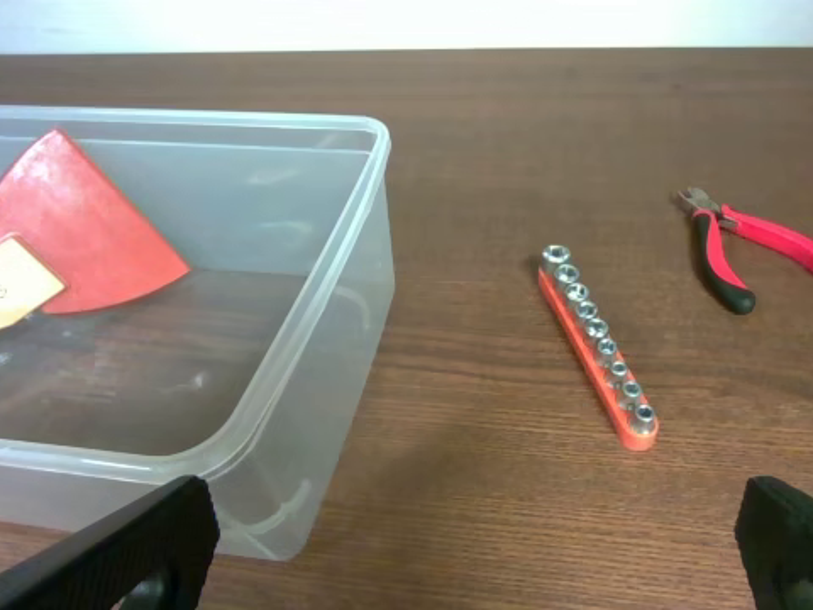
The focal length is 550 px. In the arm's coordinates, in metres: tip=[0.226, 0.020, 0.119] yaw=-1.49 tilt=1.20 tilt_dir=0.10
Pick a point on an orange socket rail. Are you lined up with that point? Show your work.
Orange socket rail: at (637, 441)
Going straight down, the gripper lands: below the picture
Error right in the picture ≈ 0.068 m
Error up in the picture ≈ 0.085 m
Picture right, in the arm's axes = (cos(yaw), sin(yaw)) = (cos(-1.49), sin(-1.49)) = (0.081, -0.997)
Picture up, in the arm's axes = (-sin(yaw), cos(yaw)) = (0.997, 0.081)
Move = error right · picture right + error up · picture up = 0.068 · (0.081, -0.997) + 0.085 · (0.997, 0.081) = (0.090, -0.061) m
Target = tip + move = (0.226, 0.020) + (0.090, -0.061) = (0.316, -0.041) m
Distance to move = √(0.090² + (-0.061)²) = 0.109 m
Lined up (within 0.02 m)? 0.109 ≥ 0.02, so no
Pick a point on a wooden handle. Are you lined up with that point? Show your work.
Wooden handle: at (2, 287)
Going straight down, the gripper lands: below the picture
Error right in the picture ≈ -0.245 m
Error up in the picture ≈ 0.157 m
Picture right, in the arm's axes = (cos(yaw), sin(yaw)) = (cos(-1.49), sin(-1.49)) = (0.081, -0.997)
Picture up, in the arm's axes = (-sin(yaw), cos(yaw)) = (0.997, 0.081)
Move = error right · picture right + error up · picture up = -0.245 · (0.081, -0.997) + 0.157 · (0.997, 0.081) = (0.137, 0.257) m
Target = tip + move = (0.226, 0.020) + (0.137, 0.257) = (0.363, 0.277) m
Distance to move = √(0.137² + 0.257²) = 0.291 m
Lined up (within 0.02 m)? 0.291 ≥ 0.02, so no
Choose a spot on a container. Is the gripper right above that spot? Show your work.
Container: at (200, 380)
Going straight down, the gripper lands: below the picture
Error right in the picture ≈ -0.147 m
Error up in the picture ≈ 0.128 m
Picture right, in the arm's axes = (cos(yaw), sin(yaw)) = (cos(-1.49), sin(-1.49)) = (0.081, -0.997)
Picture up, in the arm's axes = (-sin(yaw), cos(yaw)) = (0.997, 0.081)
Move = error right · picture right + error up · picture up = -0.147 · (0.081, -0.997) + 0.128 · (0.997, 0.081) = (0.116, 0.157) m
Target = tip + move = (0.226, 0.020) + (0.116, 0.157) = (0.342, 0.177) m
Distance to move = √(0.116² + 0.157²) = 0.195 m
Lined up (within 0.02 m)? 0.195 ≥ 0.02, so no
